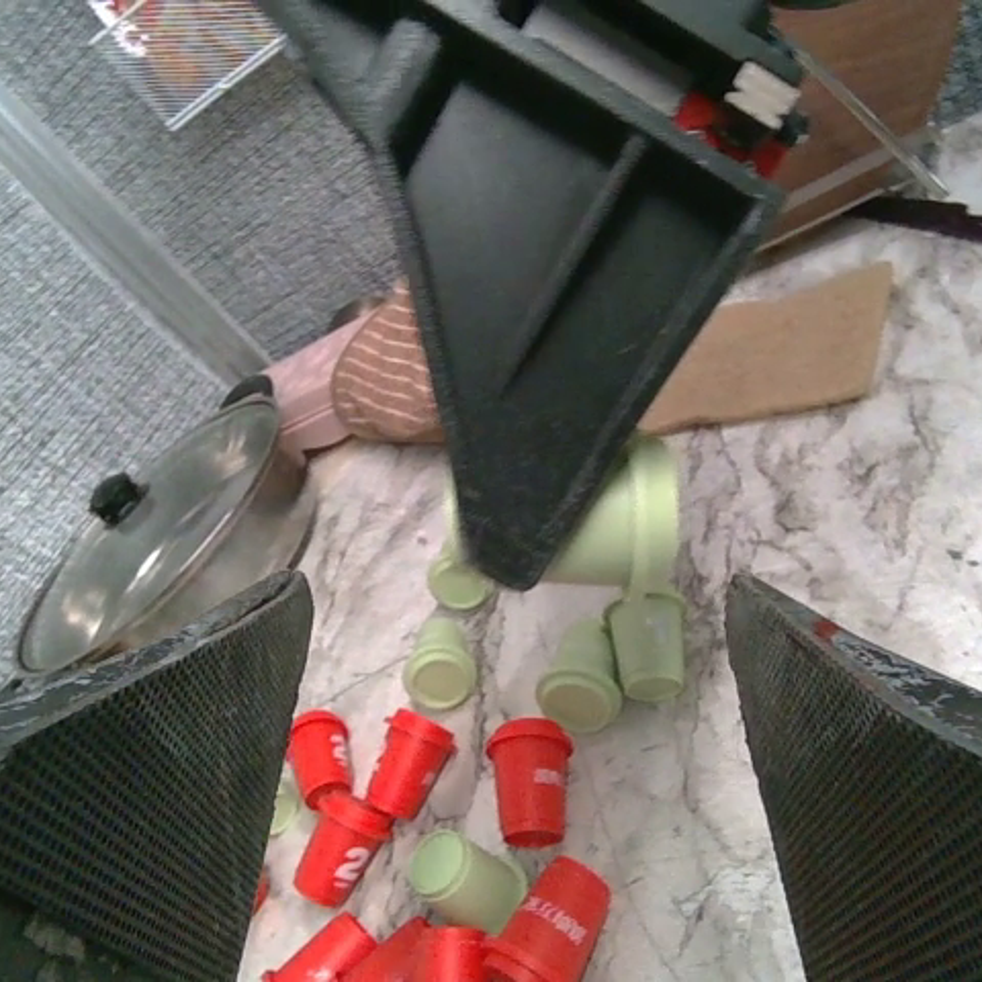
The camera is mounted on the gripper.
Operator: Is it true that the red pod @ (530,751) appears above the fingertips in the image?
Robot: No.
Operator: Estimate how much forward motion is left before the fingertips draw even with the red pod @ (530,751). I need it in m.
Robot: 0.04 m.
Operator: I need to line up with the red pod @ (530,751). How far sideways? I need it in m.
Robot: Right by 0.01 m.
